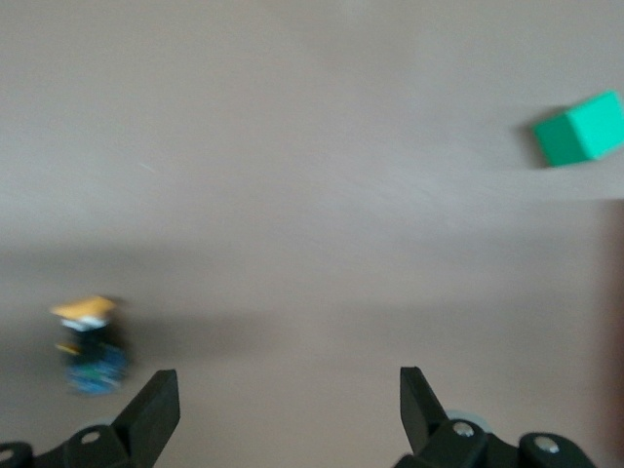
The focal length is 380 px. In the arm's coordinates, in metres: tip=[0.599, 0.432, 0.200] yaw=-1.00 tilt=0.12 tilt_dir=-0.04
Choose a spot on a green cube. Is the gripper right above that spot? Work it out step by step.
Green cube: at (579, 136)
Spot straight below the gripper: (287, 293)
Offset right in the picture ≈ 0.265 m
Offset up in the picture ≈ 0.144 m
Picture right, in the arm's axes = (cos(yaw), sin(yaw)) = (cos(-1.00), sin(-1.00)) = (0.540, -0.841)
Picture up, in the arm's axes = (-sin(yaw), cos(yaw)) = (0.841, 0.540)
Move = offset right × picture right + offset up × picture up = 0.265 × (0.540, -0.841) + 0.144 × (0.841, 0.540) = (0.264, -0.145) m
Target = tip + move = (0.599, 0.432) + (0.264, -0.145) = (0.863, 0.287) m
Distance to move = √(0.264² + (-0.145)²) = 0.301 m
Lined up (within 0.02 m)? 0.301 ≥ 0.02, so no
